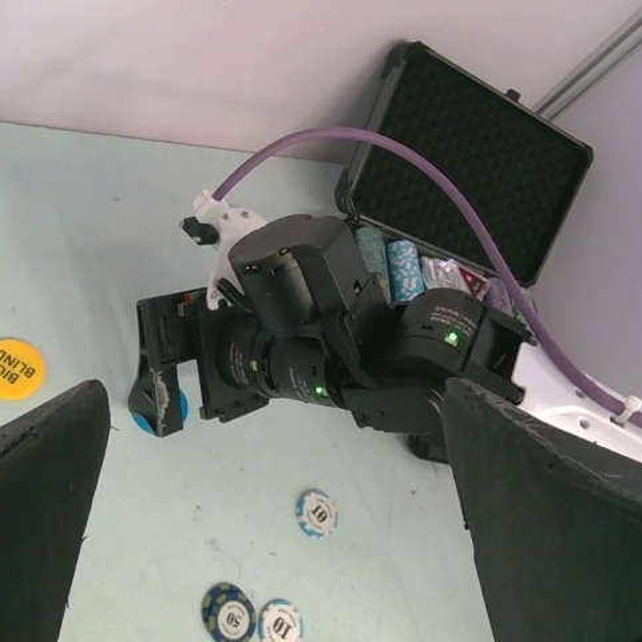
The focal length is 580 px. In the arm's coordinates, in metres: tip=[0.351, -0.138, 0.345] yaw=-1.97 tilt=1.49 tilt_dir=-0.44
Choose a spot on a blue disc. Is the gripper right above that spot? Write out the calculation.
Blue disc: pixel (141, 421)
Going straight down, the gripper lands at: (40, 588)
Gap right in the image ≈ 0.052 m
Gap up in the image ≈ 0.135 m
Image right, in the arm's axes = (cos(yaw), sin(yaw)) = (cos(-1.97), sin(-1.97)) = (-0.389, -0.921)
Image up, in the arm's axes = (-sin(yaw), cos(yaw)) = (0.921, -0.389)
Move = gap right * image right + gap up * image up = 0.052 * (-0.389, -0.921) + 0.135 * (0.921, -0.389) = (0.104, -0.100) m
Goal = tip + move = (0.351, -0.138) + (0.104, -0.100) = (0.455, -0.238) m
Length of the move = sqrt(0.104^2 + (-0.100)^2) = 0.144 m
Lined up (within 0.02 m)? 0.144 >= 0.02, so no
